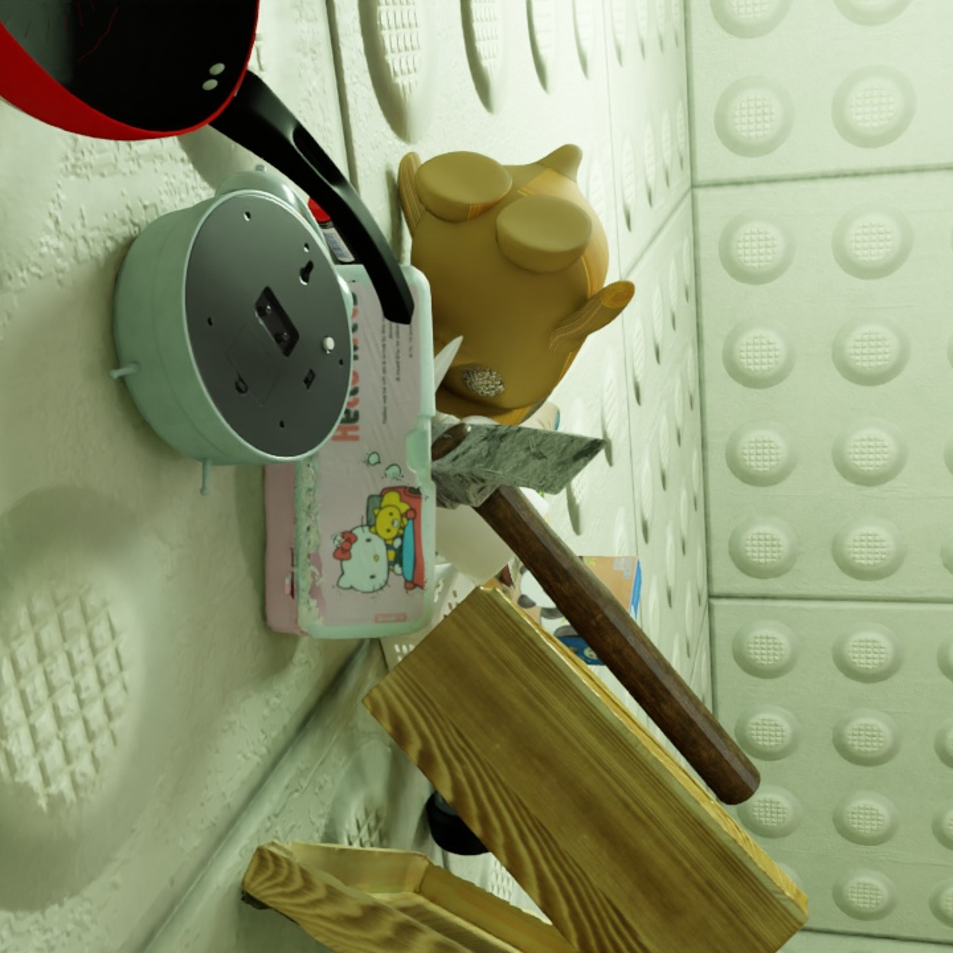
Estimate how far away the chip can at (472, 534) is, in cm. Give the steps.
Opposite edges: (544, 403), (479, 585)
Actual size across the view ≈ 15.4 cm
Apparent size = √((544 − 479)² + (585 − 403)²) = 193 px
Focal length ≈ 1210 px
Depth = focal length × actual size ÷ apparent size = 1210 × 15.4 ÷ 193 = 96.5 cm
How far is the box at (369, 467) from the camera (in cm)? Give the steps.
Opposite edges: (350, 265), (348, 639)
Actual size across the view ≈ 20.5 cm
Apparent size = √((350 − 348)² + (639 − 265)²) = 374 px
Depth = focal length × actual size ÷ apparent size = 1210 × 20.5 ÷ 374 = 66.3 cm
